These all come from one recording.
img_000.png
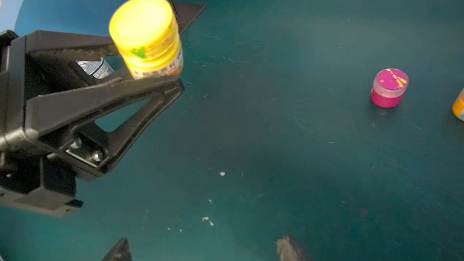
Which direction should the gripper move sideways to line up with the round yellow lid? left
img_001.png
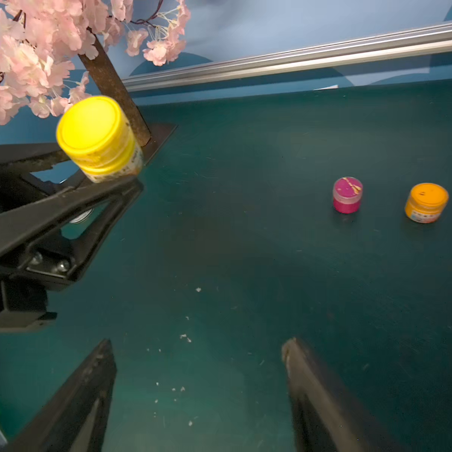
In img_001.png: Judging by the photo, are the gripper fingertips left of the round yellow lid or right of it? left
